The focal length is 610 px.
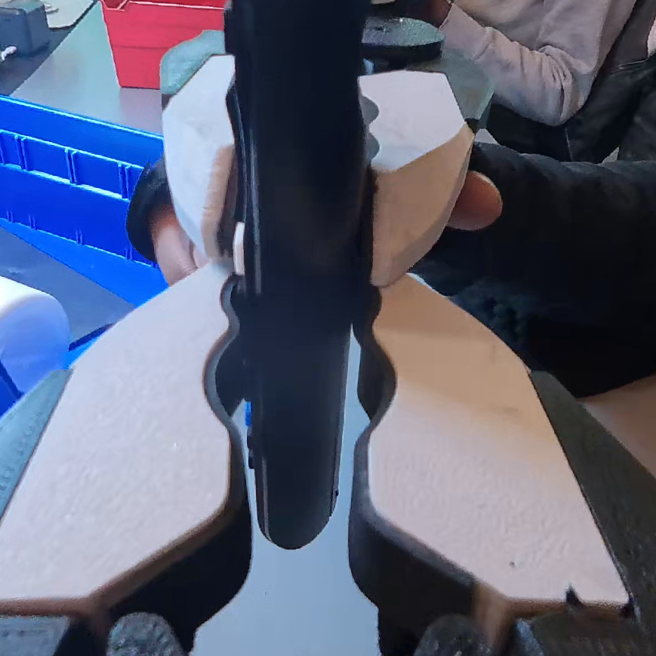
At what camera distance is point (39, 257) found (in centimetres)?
44.8

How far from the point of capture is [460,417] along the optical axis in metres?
0.087

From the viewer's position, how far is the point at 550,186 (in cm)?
32.8

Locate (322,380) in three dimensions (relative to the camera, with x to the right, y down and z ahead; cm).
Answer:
(-0.1, 1.0, 11.9)

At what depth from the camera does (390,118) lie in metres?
0.146

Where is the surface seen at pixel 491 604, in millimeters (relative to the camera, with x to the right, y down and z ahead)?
(17, 28, 65)

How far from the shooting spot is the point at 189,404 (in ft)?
0.286

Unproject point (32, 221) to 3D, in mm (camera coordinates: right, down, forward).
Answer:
(-238, -87, 474)

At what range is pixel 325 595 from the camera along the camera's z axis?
27.9cm

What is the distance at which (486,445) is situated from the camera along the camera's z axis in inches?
3.28

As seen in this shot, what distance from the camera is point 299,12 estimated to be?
0.079m

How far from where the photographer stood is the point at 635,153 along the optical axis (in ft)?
3.500
